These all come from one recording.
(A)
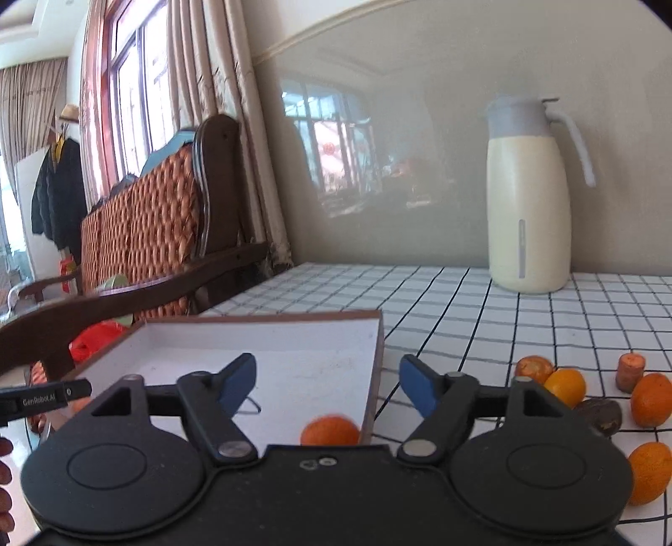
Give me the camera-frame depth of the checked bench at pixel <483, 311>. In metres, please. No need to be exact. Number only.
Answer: 0.36
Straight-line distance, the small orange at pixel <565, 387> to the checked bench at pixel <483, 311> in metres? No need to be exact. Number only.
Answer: 0.20
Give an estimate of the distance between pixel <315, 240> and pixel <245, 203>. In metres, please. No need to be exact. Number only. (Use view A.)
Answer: 0.20
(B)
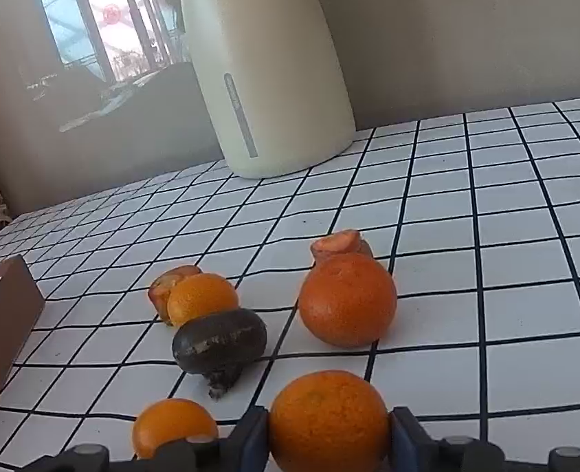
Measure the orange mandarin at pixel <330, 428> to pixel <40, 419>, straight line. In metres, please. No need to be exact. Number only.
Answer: 0.20
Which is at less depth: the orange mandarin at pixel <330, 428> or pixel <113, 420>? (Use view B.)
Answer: orange mandarin at pixel <330, 428>
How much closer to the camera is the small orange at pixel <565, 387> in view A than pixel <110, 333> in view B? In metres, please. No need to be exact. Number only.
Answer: 0.13
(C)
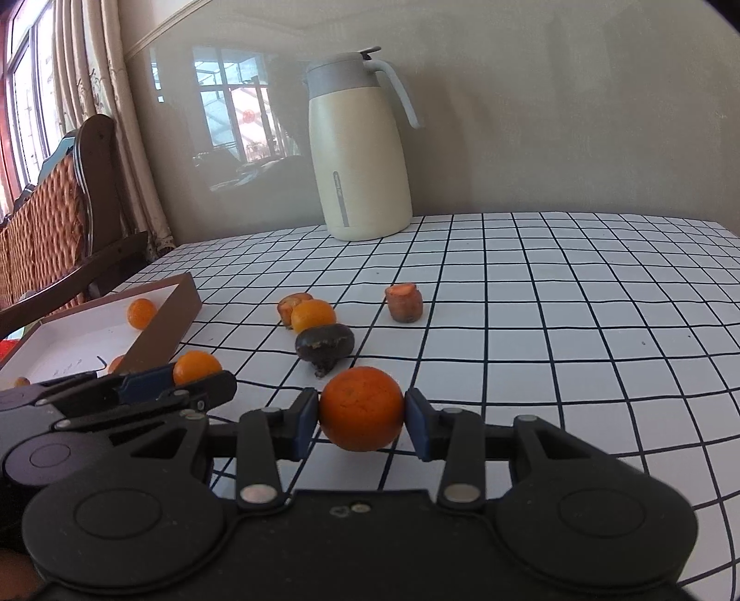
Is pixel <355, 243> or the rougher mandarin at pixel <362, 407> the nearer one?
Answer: rougher mandarin at pixel <362, 407>
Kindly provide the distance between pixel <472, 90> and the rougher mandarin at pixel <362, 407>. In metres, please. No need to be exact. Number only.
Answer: 0.52
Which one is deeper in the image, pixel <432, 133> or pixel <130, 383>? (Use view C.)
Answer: pixel <432, 133>
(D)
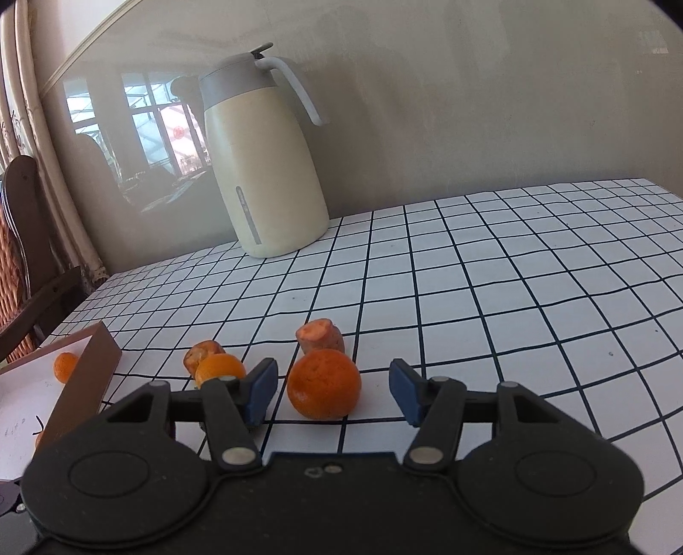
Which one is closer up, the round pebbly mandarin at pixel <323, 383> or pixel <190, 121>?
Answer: round pebbly mandarin at pixel <323, 383>
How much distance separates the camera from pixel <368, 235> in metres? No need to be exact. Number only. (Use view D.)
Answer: 0.39
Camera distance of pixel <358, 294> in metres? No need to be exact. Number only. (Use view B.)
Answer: 0.20
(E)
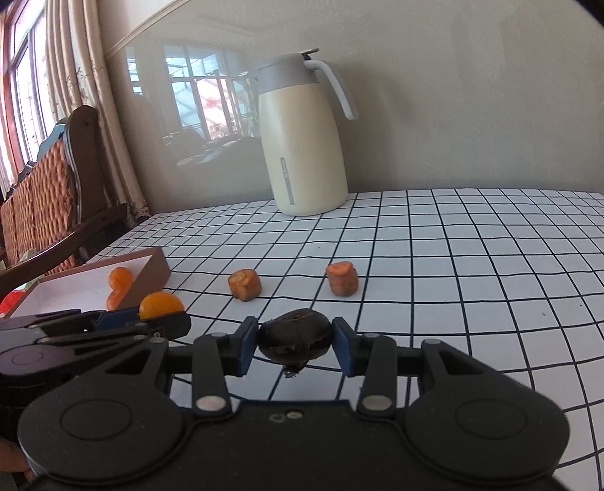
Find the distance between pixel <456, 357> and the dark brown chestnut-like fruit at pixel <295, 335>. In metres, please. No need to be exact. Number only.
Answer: 0.07
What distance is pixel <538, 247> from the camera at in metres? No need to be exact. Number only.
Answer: 0.25
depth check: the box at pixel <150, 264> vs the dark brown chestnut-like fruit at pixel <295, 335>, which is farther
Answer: box
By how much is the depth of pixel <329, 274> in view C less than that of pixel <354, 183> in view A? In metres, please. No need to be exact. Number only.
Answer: 0.23
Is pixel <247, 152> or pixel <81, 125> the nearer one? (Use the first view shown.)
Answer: pixel <247, 152>
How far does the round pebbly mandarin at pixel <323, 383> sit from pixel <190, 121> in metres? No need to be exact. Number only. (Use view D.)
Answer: 0.51
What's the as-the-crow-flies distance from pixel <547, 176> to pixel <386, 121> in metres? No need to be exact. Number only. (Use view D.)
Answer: 0.27
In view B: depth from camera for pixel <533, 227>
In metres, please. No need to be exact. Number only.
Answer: 0.26
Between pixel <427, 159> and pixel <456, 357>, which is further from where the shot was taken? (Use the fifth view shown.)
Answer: pixel <427, 159>
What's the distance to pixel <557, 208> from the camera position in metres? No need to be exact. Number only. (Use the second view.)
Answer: 0.27
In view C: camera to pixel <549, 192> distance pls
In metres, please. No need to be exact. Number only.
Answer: 0.47
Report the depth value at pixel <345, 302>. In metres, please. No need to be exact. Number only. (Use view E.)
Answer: 0.26
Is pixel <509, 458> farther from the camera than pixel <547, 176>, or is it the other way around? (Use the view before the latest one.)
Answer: pixel <547, 176>
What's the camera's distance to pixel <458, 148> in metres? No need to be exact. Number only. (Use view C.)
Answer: 0.49
